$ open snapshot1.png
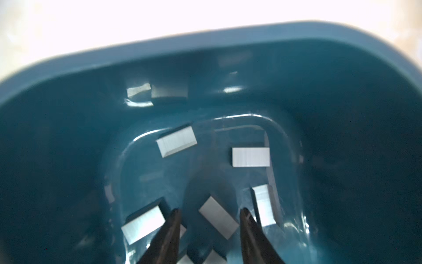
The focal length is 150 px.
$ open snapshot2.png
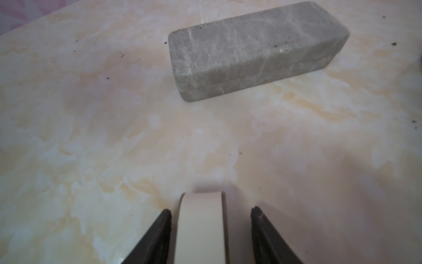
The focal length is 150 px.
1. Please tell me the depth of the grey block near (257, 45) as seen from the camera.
5.0 inches
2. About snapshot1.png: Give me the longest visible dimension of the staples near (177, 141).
1.0 inches
